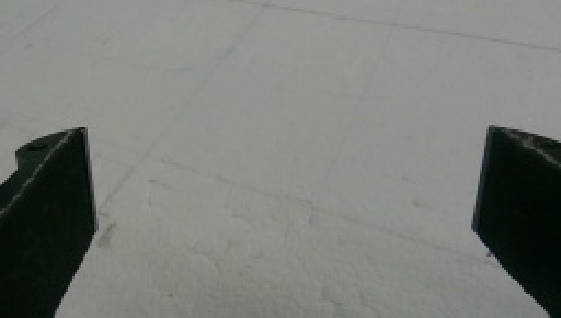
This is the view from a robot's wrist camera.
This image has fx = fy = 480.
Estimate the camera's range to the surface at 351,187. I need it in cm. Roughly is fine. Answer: 18 centimeters
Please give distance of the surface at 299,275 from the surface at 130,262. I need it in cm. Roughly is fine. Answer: 6 centimeters
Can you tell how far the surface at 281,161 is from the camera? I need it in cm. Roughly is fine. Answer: 19 centimeters
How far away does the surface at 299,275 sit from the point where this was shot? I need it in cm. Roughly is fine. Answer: 16 centimeters
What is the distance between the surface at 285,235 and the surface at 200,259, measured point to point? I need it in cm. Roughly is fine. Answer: 3 centimeters
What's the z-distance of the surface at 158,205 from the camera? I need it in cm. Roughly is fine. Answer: 18 centimeters
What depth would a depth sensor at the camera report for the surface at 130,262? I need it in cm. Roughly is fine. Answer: 16 centimeters
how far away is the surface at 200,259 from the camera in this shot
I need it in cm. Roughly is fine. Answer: 16 centimeters
